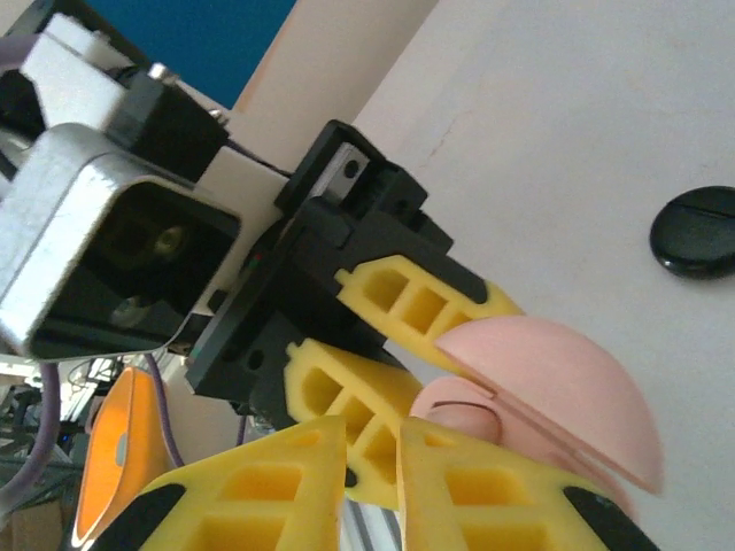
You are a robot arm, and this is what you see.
Query: Let me check the distance from the bud at (459, 408) to the round black case at (696, 229).
Result: 198 millimetres
Query: Okay, the round black case at (696, 229) versus the lid at (563, 379): which one's closer to the camera?
Result: The lid
Query: i need the depth for the bud at (459, 408)
Result: 99 millimetres
